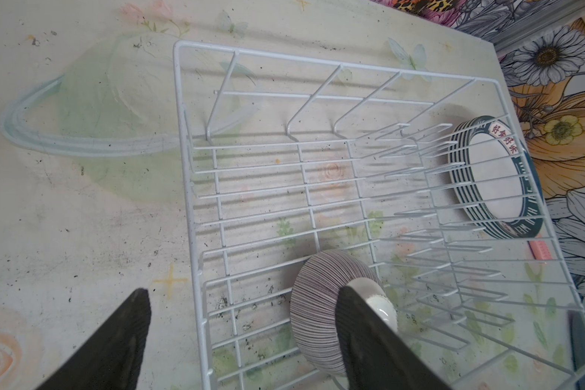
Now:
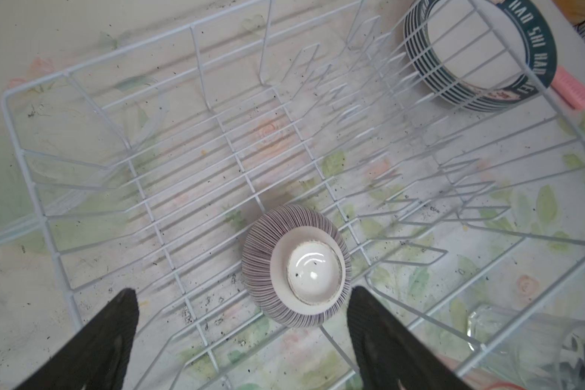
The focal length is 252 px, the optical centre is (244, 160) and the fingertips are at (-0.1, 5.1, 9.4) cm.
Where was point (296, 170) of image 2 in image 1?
[351, 221]
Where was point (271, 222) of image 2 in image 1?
[334, 260]
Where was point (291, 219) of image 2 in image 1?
[355, 267]
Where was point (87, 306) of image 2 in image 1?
[128, 259]
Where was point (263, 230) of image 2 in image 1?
[329, 263]
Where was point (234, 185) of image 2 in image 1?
[298, 212]
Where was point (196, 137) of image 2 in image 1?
[275, 153]
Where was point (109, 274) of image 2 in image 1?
[160, 236]
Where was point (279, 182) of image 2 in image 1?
[338, 226]
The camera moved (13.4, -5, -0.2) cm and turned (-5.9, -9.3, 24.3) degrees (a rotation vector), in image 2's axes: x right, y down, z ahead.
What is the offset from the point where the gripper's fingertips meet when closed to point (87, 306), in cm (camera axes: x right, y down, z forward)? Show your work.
Same point in image 1: (128, 259)
Lens distortion: small
With the camera's turn undone = (128, 259) rotated by (5.9, 9.3, -24.3) degrees = (217, 254)
Shift in x = 217 - 87 = 130 px
Pixels from centre = 217 - 244 = -27 px
Depth = (focal length · move right - pixels from centre · move ahead) / shift = (252 · 13.4 - (-27) · (-0.2)) / 130 = (3376.8 - 5.4) / 130 = 3371.4 / 130 = 25.9 cm
Right of the camera ≈ -16.1 cm
Down from the camera ≈ 14.1 cm
From the fingertips = (right, down, depth) - fingertips = (-16.1, 14.1, 25.9) - (-0.1, 5.1, 9.4) = (-16.0, 9.0, 16.5) cm
Is that point where the fingertips would close? no
